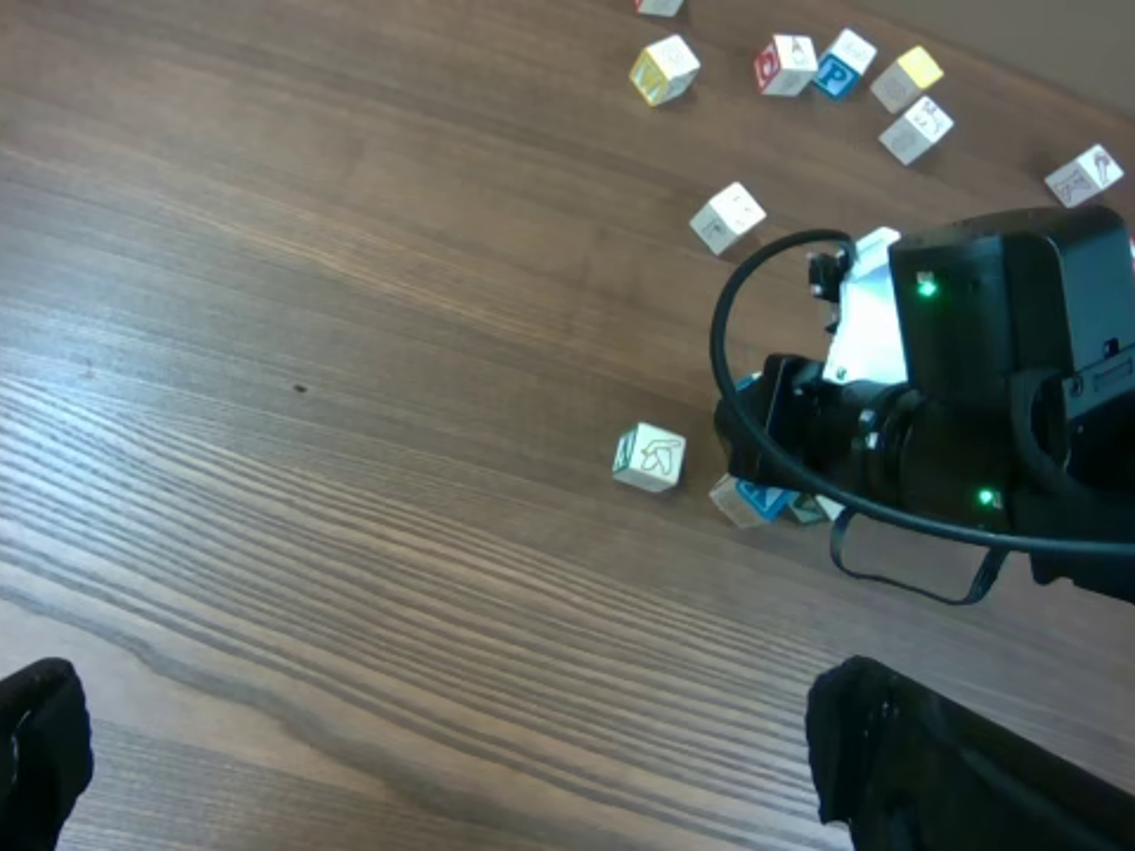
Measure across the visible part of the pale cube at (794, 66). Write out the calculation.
True span: about 4.2 cm
Opposite edges: (755, 66), (816, 66)
Span in the image = 816 - 755 = 61 px
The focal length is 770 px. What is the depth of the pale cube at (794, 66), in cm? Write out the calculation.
Distance from the camera = focal length * true span / span in the image = 770 * 4.2 / 61 = 53.0 cm
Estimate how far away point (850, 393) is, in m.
0.362
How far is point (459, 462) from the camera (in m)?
0.449
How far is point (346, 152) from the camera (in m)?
0.491
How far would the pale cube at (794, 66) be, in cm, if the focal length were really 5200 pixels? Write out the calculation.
Distance from the camera = focal length * true span / span in the image = 5200 * 4.2 / 61 = 358.0 cm
